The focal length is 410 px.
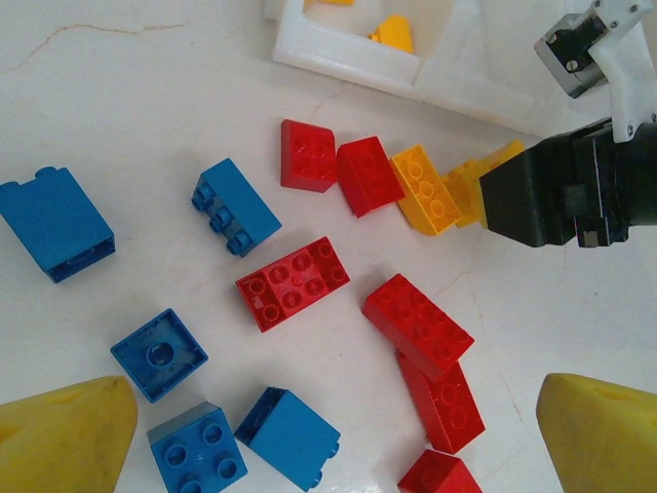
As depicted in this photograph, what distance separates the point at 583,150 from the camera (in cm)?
20.6

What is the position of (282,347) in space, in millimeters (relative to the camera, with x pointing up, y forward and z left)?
(-60, 238, 27)

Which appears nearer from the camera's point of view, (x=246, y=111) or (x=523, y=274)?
(x=246, y=111)

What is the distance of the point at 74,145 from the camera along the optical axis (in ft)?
0.707

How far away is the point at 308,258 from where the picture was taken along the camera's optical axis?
0.778ft

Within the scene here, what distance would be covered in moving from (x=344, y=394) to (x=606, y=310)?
29.3cm

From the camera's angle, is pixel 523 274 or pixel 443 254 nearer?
pixel 443 254

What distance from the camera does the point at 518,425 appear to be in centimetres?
30.2

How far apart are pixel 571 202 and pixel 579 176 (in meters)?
0.015

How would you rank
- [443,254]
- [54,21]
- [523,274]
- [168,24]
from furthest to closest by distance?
[523,274]
[443,254]
[168,24]
[54,21]

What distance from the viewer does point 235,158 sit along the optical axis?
25.5 cm

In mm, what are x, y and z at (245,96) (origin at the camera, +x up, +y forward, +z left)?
(100, 269, 56)

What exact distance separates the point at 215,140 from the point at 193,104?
0.026 meters

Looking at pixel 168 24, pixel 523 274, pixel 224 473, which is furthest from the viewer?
pixel 523 274

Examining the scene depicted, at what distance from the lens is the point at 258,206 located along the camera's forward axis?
21.9cm

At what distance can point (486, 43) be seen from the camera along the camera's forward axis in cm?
40.1

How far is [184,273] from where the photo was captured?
0.734 feet

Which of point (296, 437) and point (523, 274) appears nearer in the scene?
point (296, 437)

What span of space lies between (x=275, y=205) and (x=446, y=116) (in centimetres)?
18.7

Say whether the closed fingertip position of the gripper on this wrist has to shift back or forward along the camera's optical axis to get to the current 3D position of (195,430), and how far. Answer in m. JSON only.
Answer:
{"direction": "forward", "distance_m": 0.079}

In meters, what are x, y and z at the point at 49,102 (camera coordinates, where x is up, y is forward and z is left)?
(0.077, 0.215, 0.151)

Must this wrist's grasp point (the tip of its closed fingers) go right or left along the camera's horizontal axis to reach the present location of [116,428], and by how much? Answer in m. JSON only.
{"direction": "left", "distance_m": 0.048}

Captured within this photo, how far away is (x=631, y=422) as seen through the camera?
67 mm

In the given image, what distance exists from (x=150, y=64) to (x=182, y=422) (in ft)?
0.677

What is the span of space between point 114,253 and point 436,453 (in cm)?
22.4

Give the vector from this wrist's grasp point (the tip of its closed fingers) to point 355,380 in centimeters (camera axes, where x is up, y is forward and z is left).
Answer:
(-5.0, 15.9, -1.5)

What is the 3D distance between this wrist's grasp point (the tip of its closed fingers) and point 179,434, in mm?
110
